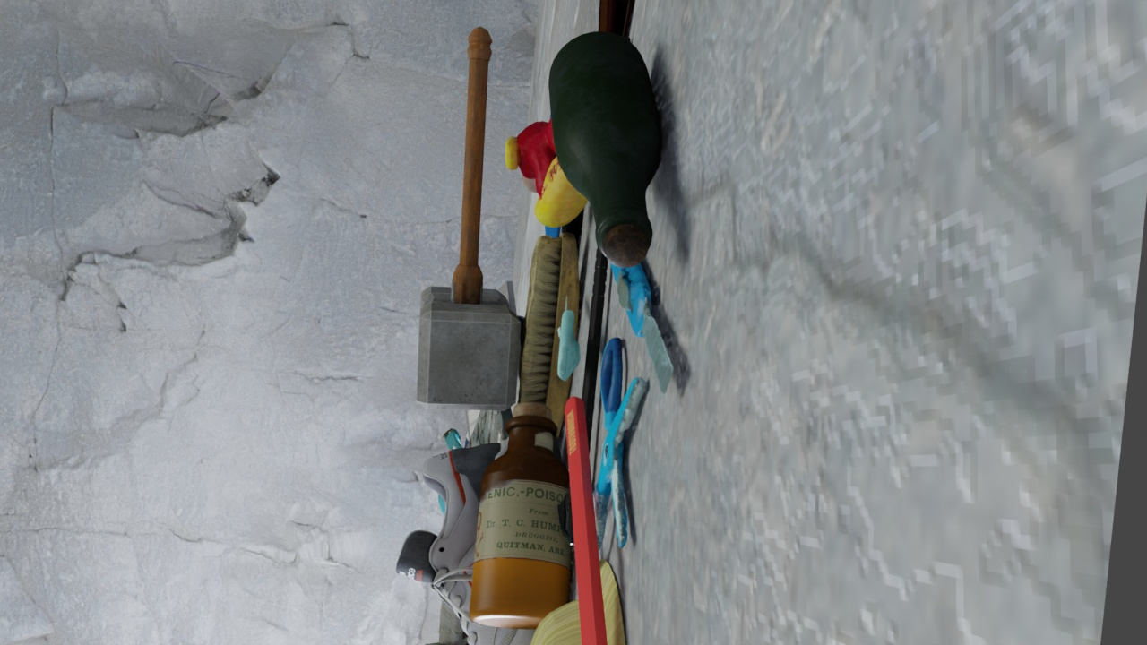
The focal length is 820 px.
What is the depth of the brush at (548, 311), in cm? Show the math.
Edges: (571, 233), (552, 418)
Actual size parallel to the image plane ≈ 15.9 cm
Apparent size = √((571 − 552)² + (418 − 233)²) = 186 px
Distance from the camera = focal length × actual size ÷ apparent size = 820 × 15.9 ÷ 186 = 70.1 cm
